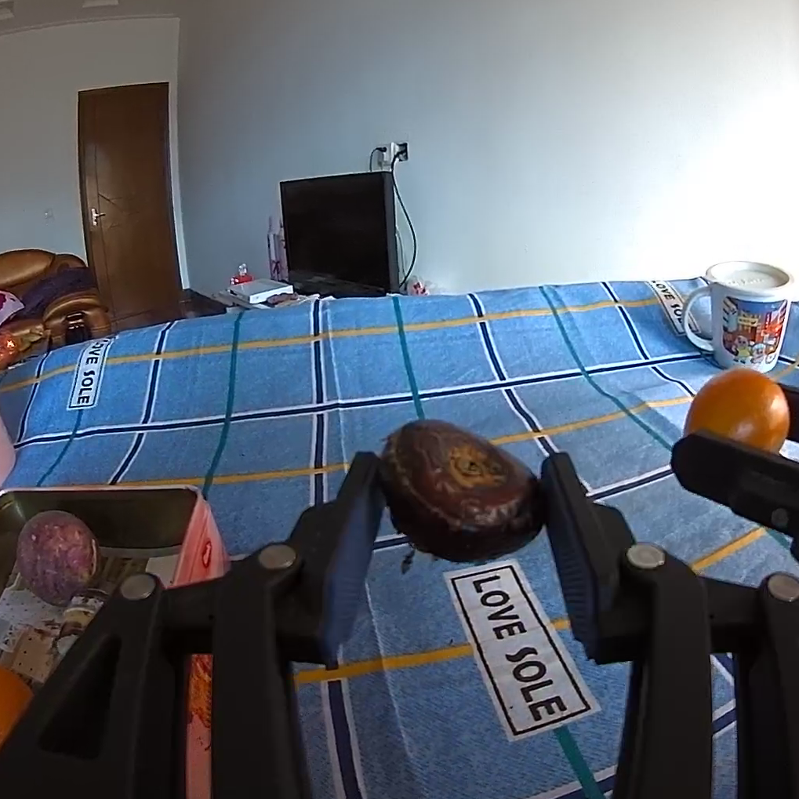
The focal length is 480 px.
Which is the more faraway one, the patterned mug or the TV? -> the TV
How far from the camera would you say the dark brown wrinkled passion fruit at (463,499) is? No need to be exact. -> 0.10 m
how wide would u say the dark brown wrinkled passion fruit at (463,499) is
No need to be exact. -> 0.04 m
